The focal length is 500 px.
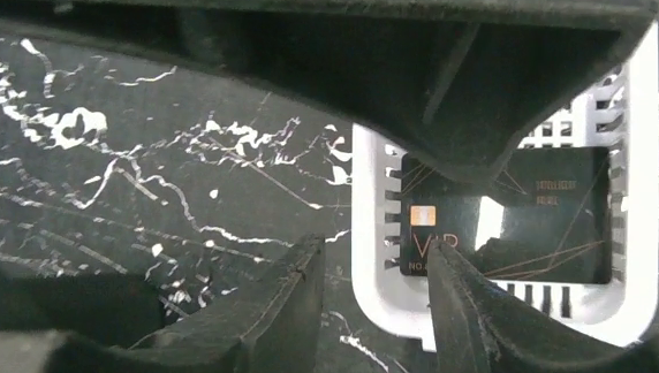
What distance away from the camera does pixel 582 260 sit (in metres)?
0.185

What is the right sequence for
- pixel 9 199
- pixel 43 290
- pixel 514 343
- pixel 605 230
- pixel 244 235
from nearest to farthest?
1. pixel 514 343
2. pixel 605 230
3. pixel 43 290
4. pixel 244 235
5. pixel 9 199

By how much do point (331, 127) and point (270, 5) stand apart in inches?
7.32

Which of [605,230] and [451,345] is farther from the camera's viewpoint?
[605,230]

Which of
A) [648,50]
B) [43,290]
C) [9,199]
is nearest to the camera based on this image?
[648,50]

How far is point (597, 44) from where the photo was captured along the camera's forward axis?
7.1cm

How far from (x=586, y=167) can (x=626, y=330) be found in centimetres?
6.5

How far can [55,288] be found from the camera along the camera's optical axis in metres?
0.232

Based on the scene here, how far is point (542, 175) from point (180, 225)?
0.630ft

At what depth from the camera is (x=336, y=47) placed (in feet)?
0.303

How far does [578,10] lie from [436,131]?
5.3cm

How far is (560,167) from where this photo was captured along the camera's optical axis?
0.629ft

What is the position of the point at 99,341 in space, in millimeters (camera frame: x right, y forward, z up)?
(-103, 234, -70)

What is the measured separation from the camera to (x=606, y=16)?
0.200 feet

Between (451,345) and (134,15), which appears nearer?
(134,15)

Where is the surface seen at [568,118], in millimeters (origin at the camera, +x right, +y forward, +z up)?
(100, 199, 29)

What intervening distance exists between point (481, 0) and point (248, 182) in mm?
217

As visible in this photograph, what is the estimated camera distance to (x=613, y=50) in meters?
0.068

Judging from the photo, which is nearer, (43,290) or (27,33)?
(27,33)

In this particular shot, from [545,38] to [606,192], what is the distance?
0.405 feet

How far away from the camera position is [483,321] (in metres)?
0.082

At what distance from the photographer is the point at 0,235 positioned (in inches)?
13.63

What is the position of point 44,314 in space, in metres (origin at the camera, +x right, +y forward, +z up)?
(-0.114, 0.212, -0.052)
